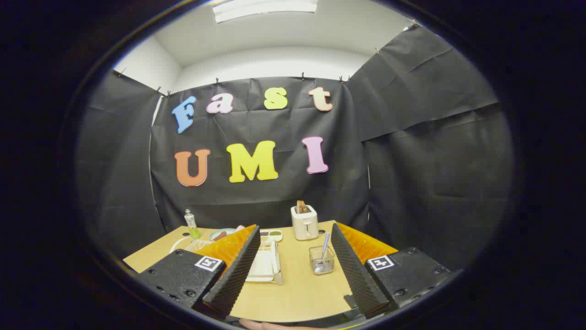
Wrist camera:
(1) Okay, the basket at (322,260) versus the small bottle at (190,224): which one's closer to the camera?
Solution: The basket.
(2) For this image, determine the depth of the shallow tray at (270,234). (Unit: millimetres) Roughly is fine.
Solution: About 731mm.
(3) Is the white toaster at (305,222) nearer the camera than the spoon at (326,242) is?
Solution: No.
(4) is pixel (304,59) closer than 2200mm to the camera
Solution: Yes.
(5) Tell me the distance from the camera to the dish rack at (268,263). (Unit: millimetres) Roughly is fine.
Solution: About 443mm.
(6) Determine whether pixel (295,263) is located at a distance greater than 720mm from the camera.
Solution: No.
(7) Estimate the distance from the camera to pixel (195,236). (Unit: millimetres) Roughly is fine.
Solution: About 614mm.
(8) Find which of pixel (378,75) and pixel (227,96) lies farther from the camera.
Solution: Pixel (227,96).
